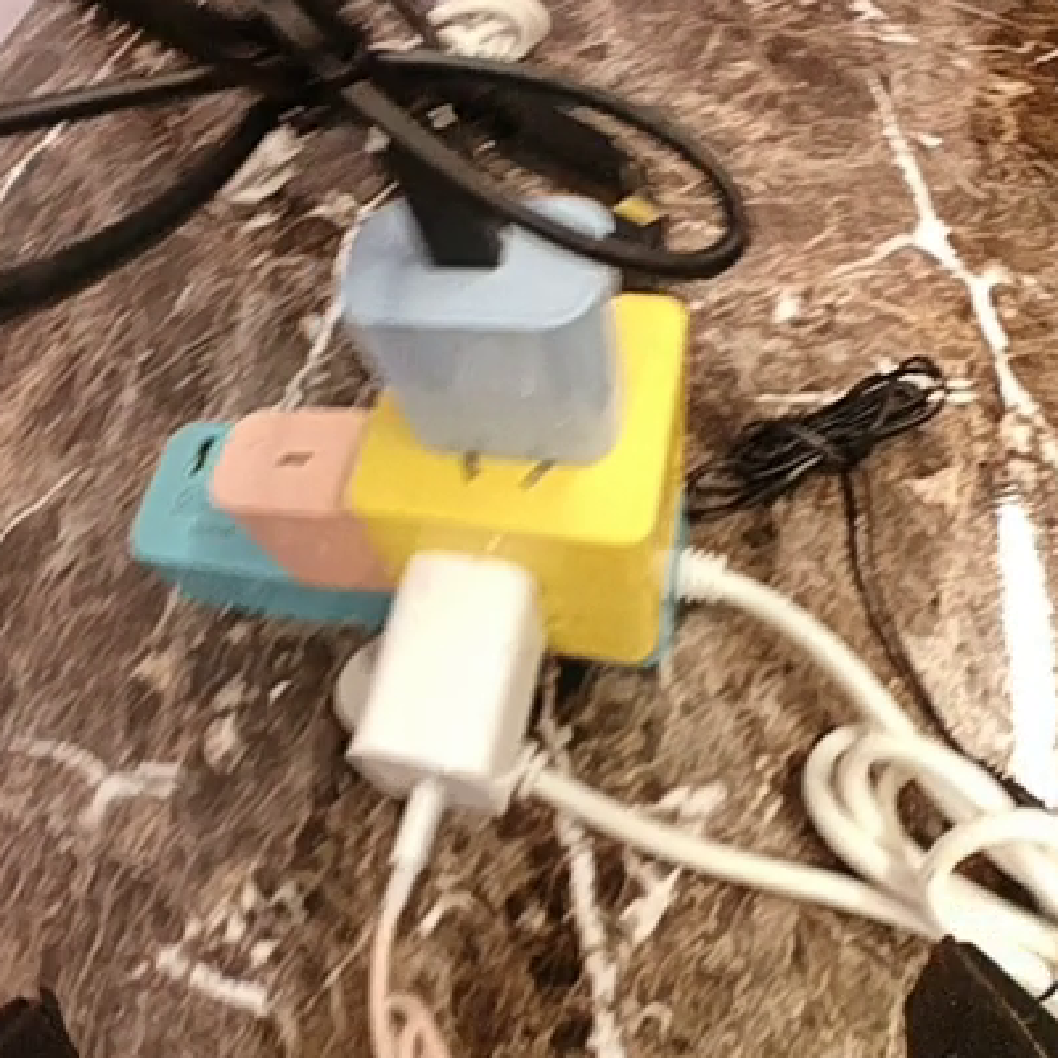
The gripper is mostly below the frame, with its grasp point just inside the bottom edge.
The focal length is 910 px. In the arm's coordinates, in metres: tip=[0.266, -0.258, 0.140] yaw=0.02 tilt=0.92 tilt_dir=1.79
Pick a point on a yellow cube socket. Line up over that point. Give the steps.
Yellow cube socket: pixel (591, 530)
Where the gripper would land: (576, 1025)
Offset right in the image ~ 0.018 m
Offset up in the image ~ 0.086 m
Image right, in the arm's axes = (cos(yaw), sin(yaw)) = (cos(0.02), sin(0.02)) = (1.000, 0.020)
Image up, in the arm's axes = (-sin(yaw), cos(yaw)) = (-0.020, 1.000)
Move = offset right * image right + offset up * image up = 0.018 * (1.000, 0.020) + 0.086 * (-0.020, 1.000) = (0.016, 0.086) m
Goal = tip + move = (0.266, -0.258) + (0.016, 0.086) = (0.282, -0.172) m
Length of the move = sqrt(0.016**2 + 0.086**2) = 0.087 m
Lined up already (within 0.02 m)? 0.087 >= 0.02, so no
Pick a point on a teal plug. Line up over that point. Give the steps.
Teal plug: pixel (197, 546)
Where the gripper would land: (576, 1025)
Offset right in the image ~ -0.096 m
Offset up in the image ~ 0.132 m
Image right, in the arm's axes = (cos(yaw), sin(yaw)) = (cos(0.02), sin(0.02)) = (1.000, 0.020)
Image up, in the arm's axes = (-sin(yaw), cos(yaw)) = (-0.020, 1.000)
Move = offset right * image right + offset up * image up = -0.096 * (1.000, 0.020) + 0.132 * (-0.020, 1.000) = (-0.099, 0.130) m
Goal = tip + move = (0.266, -0.258) + (-0.099, 0.130) = (0.167, -0.128) m
Length of the move = sqrt((-0.099)**2 + 0.130**2) = 0.163 m
Lined up already (within 0.02 m)? 0.163 >= 0.02, so no
